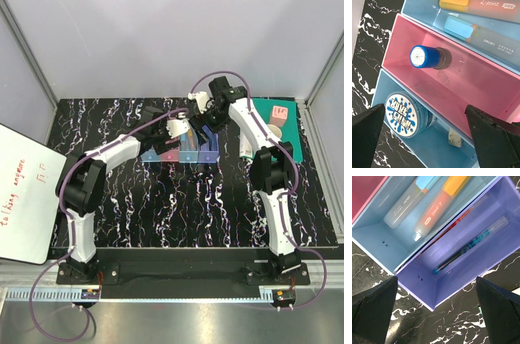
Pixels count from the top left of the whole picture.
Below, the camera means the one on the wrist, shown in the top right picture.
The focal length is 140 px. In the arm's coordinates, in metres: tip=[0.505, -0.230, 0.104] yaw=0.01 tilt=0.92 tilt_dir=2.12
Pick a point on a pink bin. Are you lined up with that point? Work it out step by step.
Pink bin: pixel (493, 85)
Going straight down, the gripper lands at: (438, 104)
Gap right in the image ≈ 0.050 m
Gap up in the image ≈ 0.021 m
Image right, in the arm's axes = (cos(yaw), sin(yaw)) = (cos(0.01), sin(0.01)) = (1.000, 0.010)
Image up, in the arm's axes = (-sin(yaw), cos(yaw)) = (-0.010, 1.000)
Move = gap right * image right + gap up * image up = 0.050 * (1.000, 0.010) + 0.021 * (-0.010, 1.000) = (0.050, 0.022) m
Target = tip + move = (0.505, -0.230) + (0.050, 0.022) = (0.555, -0.208) m
Distance to move = sqrt(0.050^2 + 0.022^2) = 0.055 m
Lined up (within 0.02 m)? 0.055 >= 0.02, so no
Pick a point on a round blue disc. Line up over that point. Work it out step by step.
Round blue disc: pixel (401, 115)
Going straight down, the gripper lands at: (438, 104)
Gap right in the image ≈ -0.048 m
Gap up in the image ≈ -0.020 m
Image right, in the arm's axes = (cos(yaw), sin(yaw)) = (cos(0.01), sin(0.01)) = (1.000, 0.010)
Image up, in the arm's axes = (-sin(yaw), cos(yaw)) = (-0.010, 1.000)
Move = gap right * image right + gap up * image up = -0.048 * (1.000, 0.010) + (-0.020) * (-0.010, 1.000) = (-0.048, -0.020) m
Target = tip + move = (0.505, -0.230) + (-0.048, -0.020) = (0.457, -0.250) m
Distance to move = sqrt((-0.048)^2 + (-0.020)^2) = 0.052 m
Lined up to begin with (within 0.02 m)? 0.052 >= 0.02, so no
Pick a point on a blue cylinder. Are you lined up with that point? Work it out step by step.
Blue cylinder: pixel (427, 57)
Going straight down, the gripper lands at: (438, 104)
Gap right in the image ≈ -0.012 m
Gap up in the image ≈ 0.054 m
Image right, in the arm's axes = (cos(yaw), sin(yaw)) = (cos(0.01), sin(0.01)) = (1.000, 0.010)
Image up, in the arm's axes = (-sin(yaw), cos(yaw)) = (-0.010, 1.000)
Move = gap right * image right + gap up * image up = -0.012 * (1.000, 0.010) + 0.054 * (-0.010, 1.000) = (-0.013, 0.054) m
Target = tip + move = (0.505, -0.230) + (-0.013, 0.054) = (0.492, -0.176) m
Distance to move = sqrt((-0.013)^2 + 0.054^2) = 0.056 m
Lined up (within 0.02 m)? 0.056 >= 0.02, so no
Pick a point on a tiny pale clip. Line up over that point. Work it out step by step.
Tiny pale clip: pixel (455, 138)
Going straight down, the gripper lands at: (438, 104)
Gap right in the image ≈ 0.003 m
Gap up in the image ≈ -0.061 m
Image right, in the arm's axes = (cos(yaw), sin(yaw)) = (cos(0.01), sin(0.01)) = (1.000, 0.010)
Image up, in the arm's axes = (-sin(yaw), cos(yaw)) = (-0.010, 1.000)
Move = gap right * image right + gap up * image up = 0.003 * (1.000, 0.010) + (-0.061) * (-0.010, 1.000) = (0.004, -0.061) m
Target = tip + move = (0.505, -0.230) + (0.004, -0.061) = (0.509, -0.291) m
Distance to move = sqrt(0.004^2 + (-0.061)^2) = 0.061 m
Lined up to begin with (within 0.02 m)? 0.061 >= 0.02, so no
